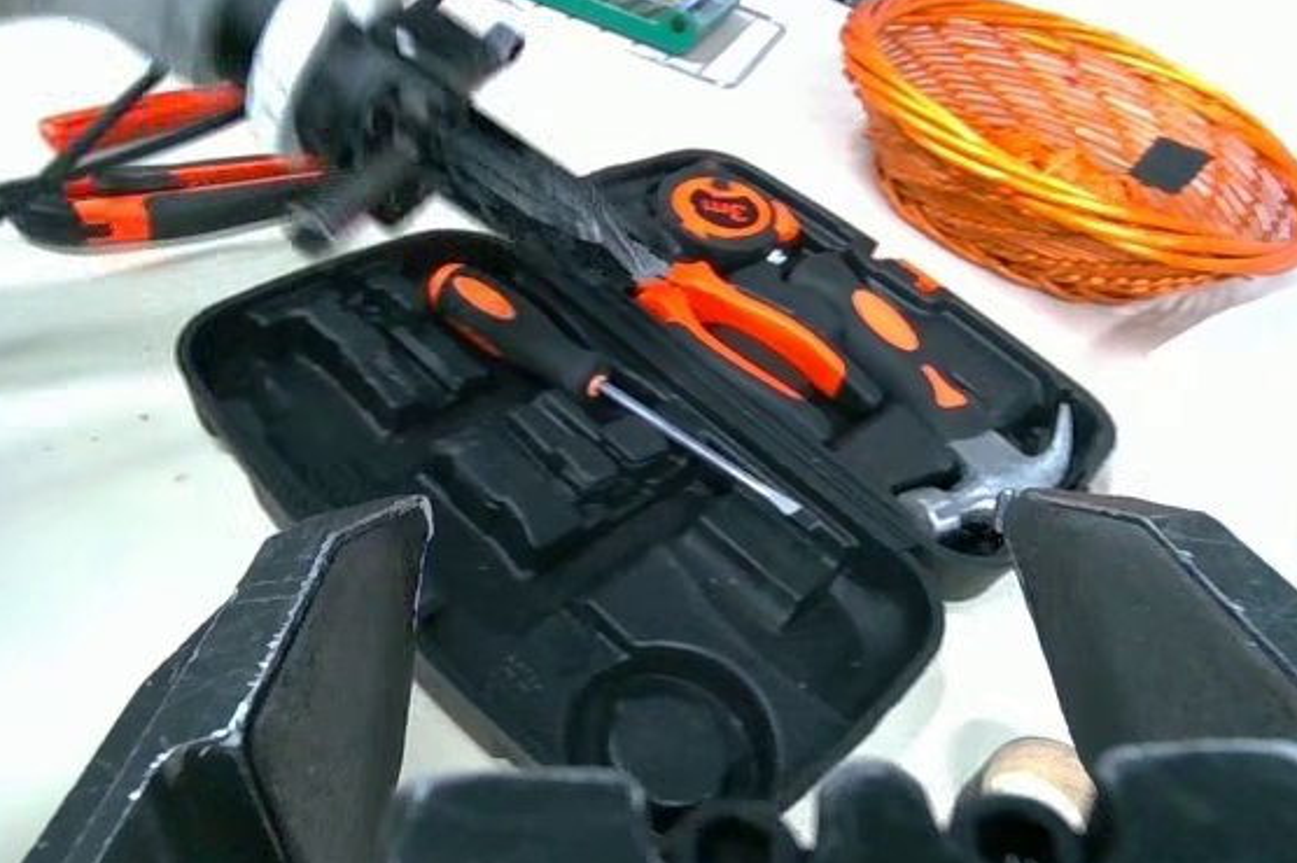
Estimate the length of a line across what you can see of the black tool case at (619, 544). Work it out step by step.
True span ≈ 23.7 cm
Edges: (179, 356), (917, 672)
Span in pixels = √((917 − 179)² + (672 − 356)²) = 803 px
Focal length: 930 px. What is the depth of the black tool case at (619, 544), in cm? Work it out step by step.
Distance = focal length × true span / span in pixels = 930 × 23.7 / 803 = 27.4 cm
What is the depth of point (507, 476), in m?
0.285
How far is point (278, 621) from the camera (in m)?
0.068
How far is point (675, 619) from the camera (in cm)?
26.3
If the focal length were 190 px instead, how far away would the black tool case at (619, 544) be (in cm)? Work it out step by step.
Distance = focal length × true span / span in pixels = 190 × 23.7 / 803 = 5.6 cm
